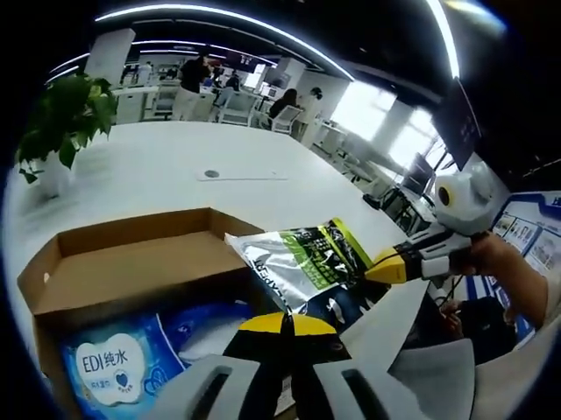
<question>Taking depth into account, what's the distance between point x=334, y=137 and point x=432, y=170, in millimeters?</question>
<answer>3852 millimeters.</answer>
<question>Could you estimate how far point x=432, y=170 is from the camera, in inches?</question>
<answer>34.1 inches.</answer>
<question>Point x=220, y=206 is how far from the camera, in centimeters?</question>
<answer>37.7 centimeters.</answer>
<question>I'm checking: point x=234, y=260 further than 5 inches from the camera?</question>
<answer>Yes.</answer>
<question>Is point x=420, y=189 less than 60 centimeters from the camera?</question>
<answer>No.</answer>
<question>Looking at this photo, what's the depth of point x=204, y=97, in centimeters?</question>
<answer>201.5 centimeters.</answer>
